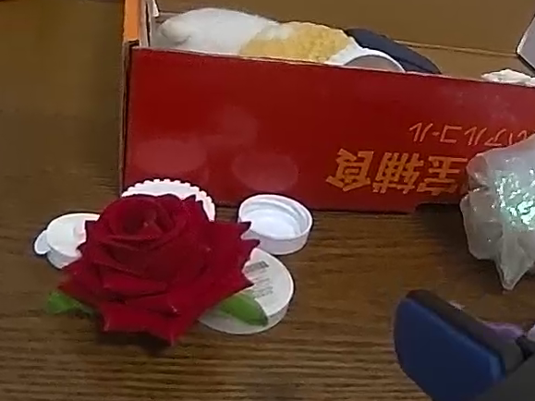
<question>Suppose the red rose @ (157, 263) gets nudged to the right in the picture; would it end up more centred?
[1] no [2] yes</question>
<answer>[2]</answer>
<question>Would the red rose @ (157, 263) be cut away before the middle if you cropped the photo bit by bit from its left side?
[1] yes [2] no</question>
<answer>[1]</answer>
